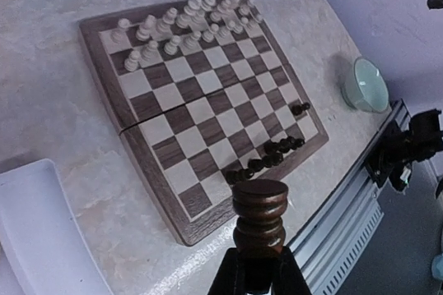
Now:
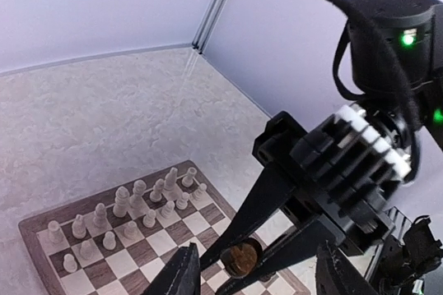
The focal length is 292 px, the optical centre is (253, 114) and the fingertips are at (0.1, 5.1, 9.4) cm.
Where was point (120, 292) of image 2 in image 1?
[175, 95]
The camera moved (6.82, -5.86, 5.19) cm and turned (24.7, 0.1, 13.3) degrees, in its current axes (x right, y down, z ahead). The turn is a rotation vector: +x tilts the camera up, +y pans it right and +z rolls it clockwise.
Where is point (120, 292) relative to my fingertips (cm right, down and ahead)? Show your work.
Match in image 1: (175, 95)
Lens distortion: too large to triangulate
Depth by eye ≈ 25.8 cm
Right of the camera ≈ -14.8 cm
Down from the camera ≈ 19.9 cm
Offset = (right, down, depth) − fingertips = (-14.8, 19.9, 25.8) − (0.1, 5.1, 9.4) = (-14.9, 14.8, 16.4) cm
Between the fingers? no
